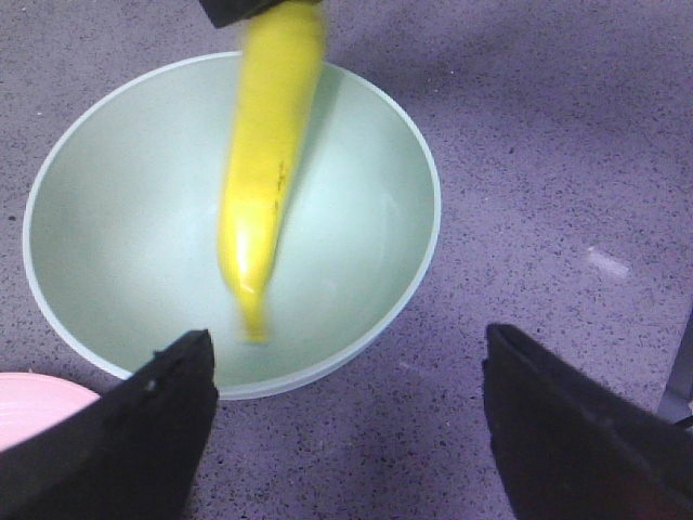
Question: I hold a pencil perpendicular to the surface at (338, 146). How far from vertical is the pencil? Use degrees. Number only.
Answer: 66

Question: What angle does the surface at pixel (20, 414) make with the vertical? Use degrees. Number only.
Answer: 53

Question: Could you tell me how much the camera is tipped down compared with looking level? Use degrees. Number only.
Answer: 61

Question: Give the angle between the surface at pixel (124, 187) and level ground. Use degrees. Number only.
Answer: 69

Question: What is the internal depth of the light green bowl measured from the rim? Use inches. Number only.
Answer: 3.3

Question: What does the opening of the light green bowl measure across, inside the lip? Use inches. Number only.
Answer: 7.3

